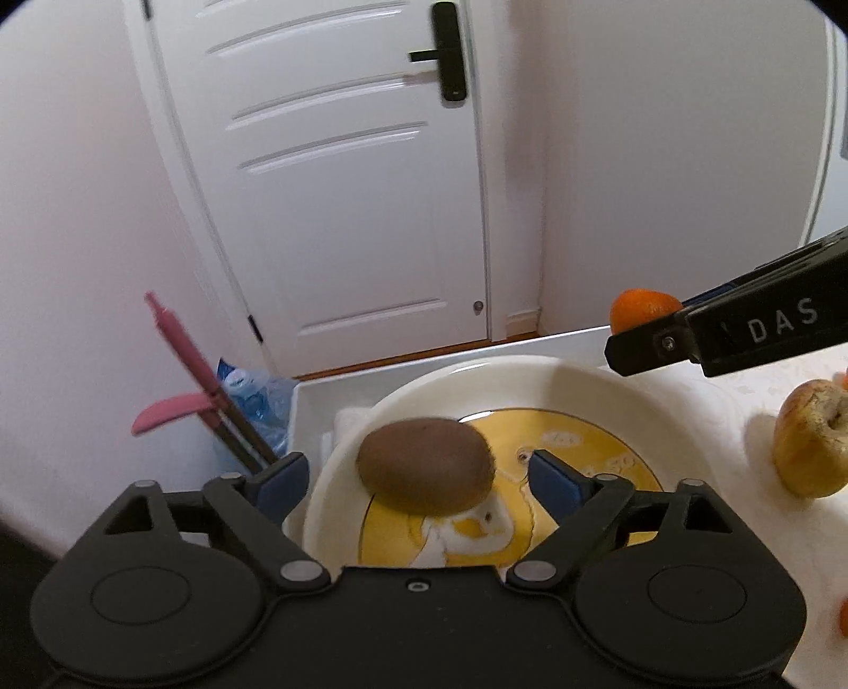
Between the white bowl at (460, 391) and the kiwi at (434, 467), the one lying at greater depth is the white bowl.
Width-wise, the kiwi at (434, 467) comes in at 0.066 m.
